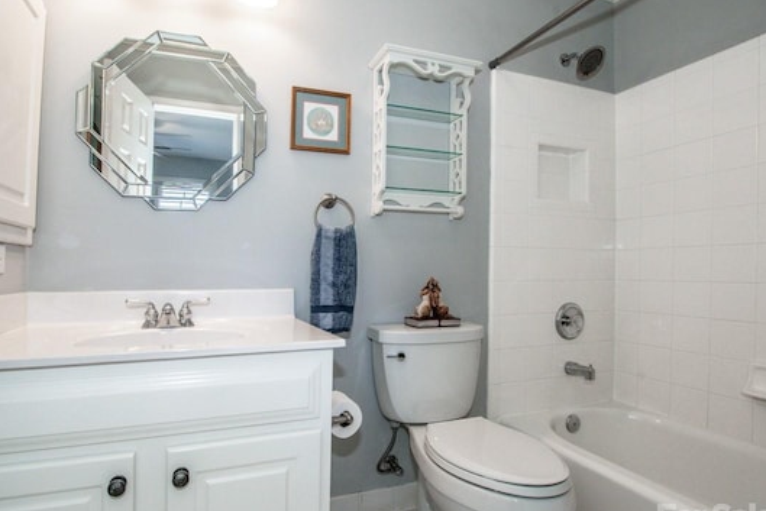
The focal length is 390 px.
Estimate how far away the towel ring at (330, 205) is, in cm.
147.0
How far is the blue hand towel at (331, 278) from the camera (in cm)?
137.2
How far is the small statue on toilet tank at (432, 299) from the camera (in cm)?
147.9
